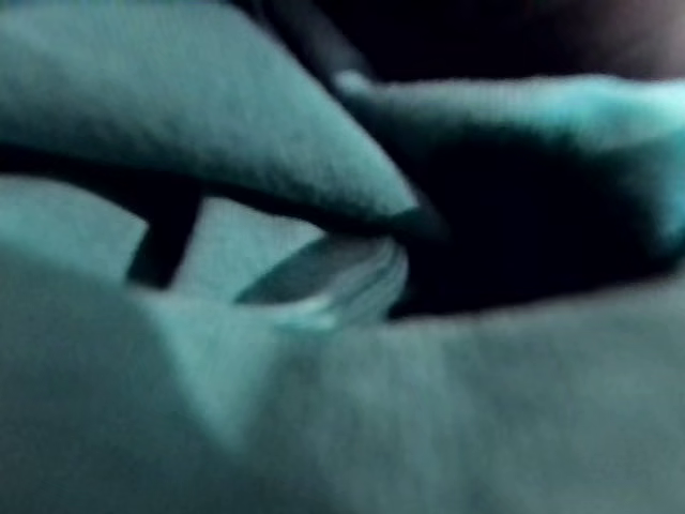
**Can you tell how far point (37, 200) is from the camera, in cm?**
6.6

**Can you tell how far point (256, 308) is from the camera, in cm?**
6.3

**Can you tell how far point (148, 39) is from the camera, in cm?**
6.8

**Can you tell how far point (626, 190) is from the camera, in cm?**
6.8

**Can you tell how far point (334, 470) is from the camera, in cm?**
4.7

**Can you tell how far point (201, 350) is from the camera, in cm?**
4.8

